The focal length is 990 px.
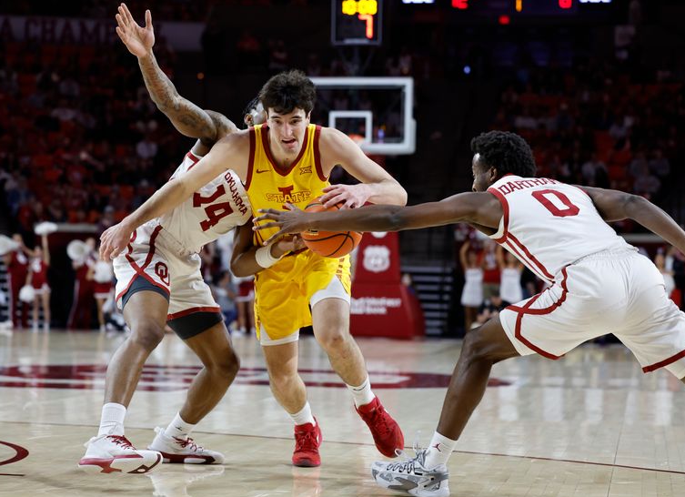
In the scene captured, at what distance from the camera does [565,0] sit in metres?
14.1

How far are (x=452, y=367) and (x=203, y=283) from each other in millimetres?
5768

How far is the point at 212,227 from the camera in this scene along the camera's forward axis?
16.8ft

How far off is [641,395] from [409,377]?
7.20 feet

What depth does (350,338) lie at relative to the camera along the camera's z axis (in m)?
4.89

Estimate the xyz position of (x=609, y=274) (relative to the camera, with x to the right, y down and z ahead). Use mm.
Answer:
(1072, 104, 3963)

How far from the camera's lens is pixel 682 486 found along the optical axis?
4.46m

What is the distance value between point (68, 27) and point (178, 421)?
18727 millimetres

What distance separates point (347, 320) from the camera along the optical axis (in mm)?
4856

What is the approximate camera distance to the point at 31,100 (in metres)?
20.7

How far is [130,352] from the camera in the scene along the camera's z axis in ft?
14.4

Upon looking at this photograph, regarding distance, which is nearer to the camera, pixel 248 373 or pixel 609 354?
pixel 248 373

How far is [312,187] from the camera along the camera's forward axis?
15.6ft

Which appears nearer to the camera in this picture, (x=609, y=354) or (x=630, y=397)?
(x=630, y=397)

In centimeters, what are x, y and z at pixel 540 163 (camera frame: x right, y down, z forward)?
(377, -162, 1873)

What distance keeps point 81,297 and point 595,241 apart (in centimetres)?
1294

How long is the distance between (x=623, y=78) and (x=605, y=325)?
17246mm

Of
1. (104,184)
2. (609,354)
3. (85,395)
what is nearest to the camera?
(85,395)

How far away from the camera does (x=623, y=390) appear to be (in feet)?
27.9

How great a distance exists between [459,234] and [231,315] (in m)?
4.24

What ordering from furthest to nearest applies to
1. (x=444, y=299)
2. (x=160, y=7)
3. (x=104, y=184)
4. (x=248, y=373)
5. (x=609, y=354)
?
(x=160, y=7) > (x=104, y=184) > (x=444, y=299) > (x=609, y=354) > (x=248, y=373)

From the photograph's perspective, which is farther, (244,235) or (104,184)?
(104,184)

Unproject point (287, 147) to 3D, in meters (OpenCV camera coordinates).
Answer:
(-0.25, -0.47, 4.59)
